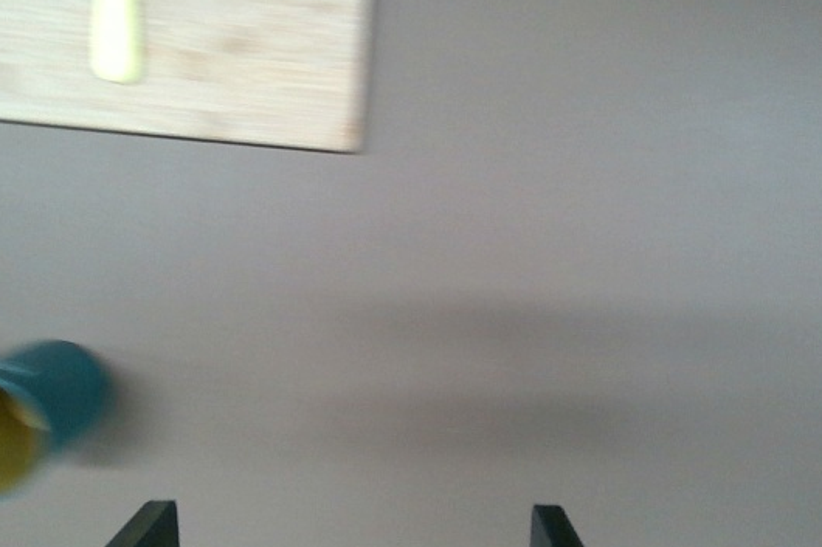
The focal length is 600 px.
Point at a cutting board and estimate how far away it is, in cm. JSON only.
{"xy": [253, 10], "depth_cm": 39.3}
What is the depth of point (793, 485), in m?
0.483
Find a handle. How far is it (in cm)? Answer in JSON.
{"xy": [115, 22], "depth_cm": 38.6}
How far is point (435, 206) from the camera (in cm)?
43.4
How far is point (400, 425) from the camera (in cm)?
46.0
